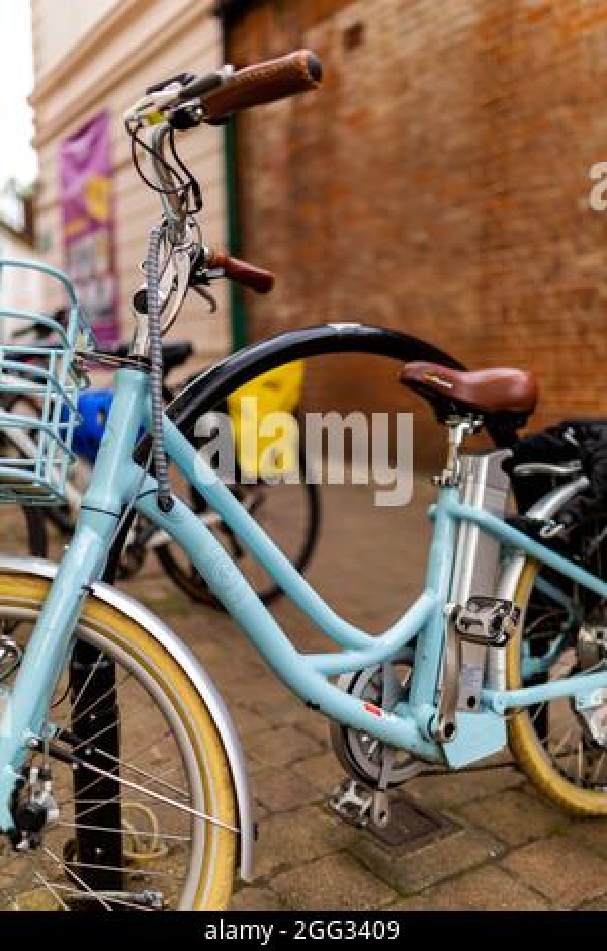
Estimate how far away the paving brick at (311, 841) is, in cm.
226.4
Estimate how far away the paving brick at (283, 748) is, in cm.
276.8
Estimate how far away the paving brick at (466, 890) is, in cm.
203.5
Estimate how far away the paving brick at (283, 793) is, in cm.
251.0
